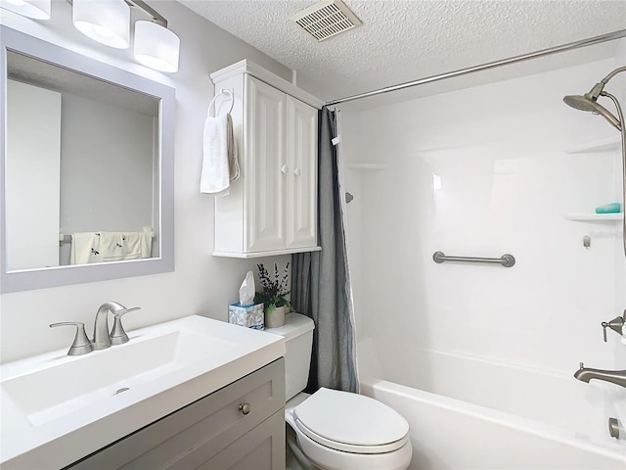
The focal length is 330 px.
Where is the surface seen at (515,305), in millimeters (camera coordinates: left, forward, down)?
(-1303, 2104, 455)

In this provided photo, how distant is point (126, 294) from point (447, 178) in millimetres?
2080

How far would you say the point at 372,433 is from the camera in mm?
1328

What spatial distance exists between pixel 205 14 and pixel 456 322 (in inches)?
92.0

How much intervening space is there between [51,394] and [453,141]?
2.46m

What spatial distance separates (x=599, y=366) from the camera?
6.06ft

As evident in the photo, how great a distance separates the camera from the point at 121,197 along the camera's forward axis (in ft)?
3.99

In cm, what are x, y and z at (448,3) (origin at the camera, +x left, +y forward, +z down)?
(-56, 136, -96)

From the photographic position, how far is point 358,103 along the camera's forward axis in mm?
2500

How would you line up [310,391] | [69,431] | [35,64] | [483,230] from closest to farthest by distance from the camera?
[69,431] → [35,64] → [310,391] → [483,230]

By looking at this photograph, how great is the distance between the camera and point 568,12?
1.41 meters

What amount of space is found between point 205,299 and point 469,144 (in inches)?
76.7

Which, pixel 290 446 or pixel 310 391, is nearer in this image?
pixel 290 446

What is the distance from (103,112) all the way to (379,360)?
233 centimetres

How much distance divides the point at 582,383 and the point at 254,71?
2381 millimetres

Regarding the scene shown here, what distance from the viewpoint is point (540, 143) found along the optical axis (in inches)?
79.2

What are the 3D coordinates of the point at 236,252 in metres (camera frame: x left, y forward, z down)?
(0.34, 1.44, 0.08)

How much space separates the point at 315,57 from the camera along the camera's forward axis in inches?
70.9

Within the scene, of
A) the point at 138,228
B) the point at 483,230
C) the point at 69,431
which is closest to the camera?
the point at 69,431

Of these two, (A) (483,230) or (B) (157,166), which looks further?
(A) (483,230)

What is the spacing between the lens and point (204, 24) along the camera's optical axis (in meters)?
1.49

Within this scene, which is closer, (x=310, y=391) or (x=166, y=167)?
(x=166, y=167)

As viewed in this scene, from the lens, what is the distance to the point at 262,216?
4.89ft
